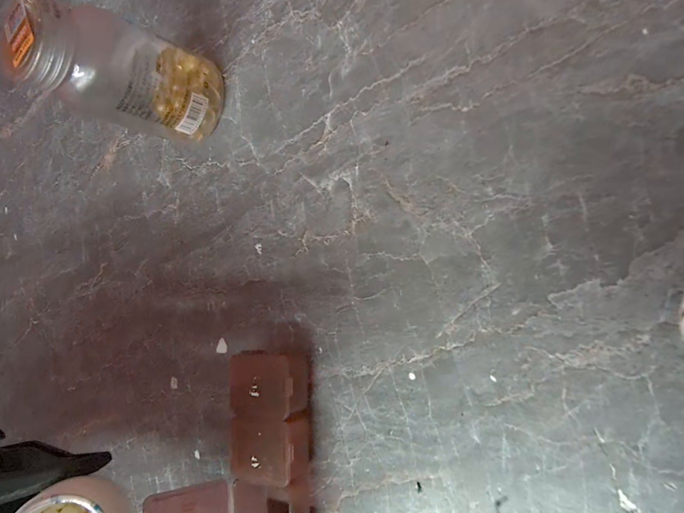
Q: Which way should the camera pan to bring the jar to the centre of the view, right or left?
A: left
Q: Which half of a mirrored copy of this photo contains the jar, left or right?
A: right
